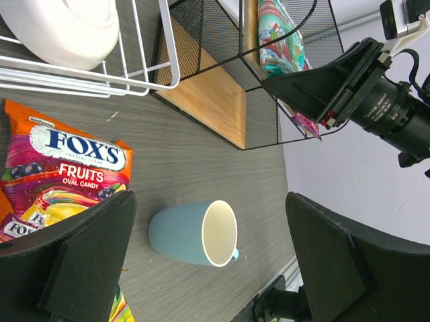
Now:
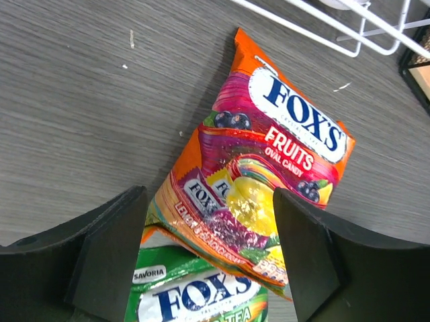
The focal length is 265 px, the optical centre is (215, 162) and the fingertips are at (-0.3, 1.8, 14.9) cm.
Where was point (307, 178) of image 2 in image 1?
[103, 187]
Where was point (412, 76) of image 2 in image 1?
[159, 95]
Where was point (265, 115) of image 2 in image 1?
[52, 158]
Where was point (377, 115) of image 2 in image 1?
[147, 126]
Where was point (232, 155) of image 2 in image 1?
[36, 194]
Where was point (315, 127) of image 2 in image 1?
[95, 152]
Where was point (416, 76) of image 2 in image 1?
[161, 94]
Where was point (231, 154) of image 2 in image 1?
[35, 193]
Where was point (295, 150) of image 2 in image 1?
[86, 172]
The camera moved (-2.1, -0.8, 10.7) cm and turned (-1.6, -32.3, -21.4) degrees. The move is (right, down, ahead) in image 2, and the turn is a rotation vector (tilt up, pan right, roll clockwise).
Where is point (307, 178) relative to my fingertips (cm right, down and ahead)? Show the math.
Same point in image 1: (103, 187)
Lens distortion: small
With the camera's turn undone = (103, 187) rotated by (1.6, 32.3, 21.4) degrees = (256, 165)
Disparity in x = 256 - 307 = -51 px
Pixels from centre = 256 - 215 = 41 px
Depth = (focal length · move right - pixels from centre · move ahead) / disparity = (265 · (-2.1) - 41 · 10.7) / (-51) = (-556.5 - 438.7) / (-51) = -995.2 / (-51) = 19.5 cm
Right of the camera = (x - centre x) · depth / focal length = (307 - 215) · 19.5 / 265 = 6.8 cm
Down from the camera = (y - centre y) · depth / focal length = (178 - 162) · 19.5 / 265 = 1.2 cm
Offset = (right, down, depth) - fingertips = (6.8, 1.2, 19.5) - (-0.3, 1.8, 14.9) = (7.1, -0.6, 4.6) cm
Between the fingers? no
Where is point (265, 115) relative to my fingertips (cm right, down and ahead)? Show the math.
Same point in image 1: (52, 158)
Lens distortion: small
With the camera's turn undone = (52, 158) rotated by (1.6, 32.3, 21.4) degrees = (227, 126)
Disparity in x = 227 - 265 = -38 px
Pixels from centre = 227 - 215 = 12 px
Depth = (focal length · move right - pixels from centre · move ahead) / disparity = (265 · (-2.1) - 12 · 10.7) / (-38) = (-556.5 - 128.4) / (-38) = -684.9 / (-38) = 18.0 cm
Right of the camera = (x - centre x) · depth / focal length = (265 - 215) · 18.0 / 265 = 3.4 cm
Down from the camera = (y - centre y) · depth / focal length = (115 - 162) · 18.0 / 265 = -3.2 cm
Offset = (right, down, depth) - fingertips = (3.4, -3.2, 18.0) - (-0.3, 1.8, 14.9) = (3.7, -5.0, 3.1) cm
Between the fingers? no
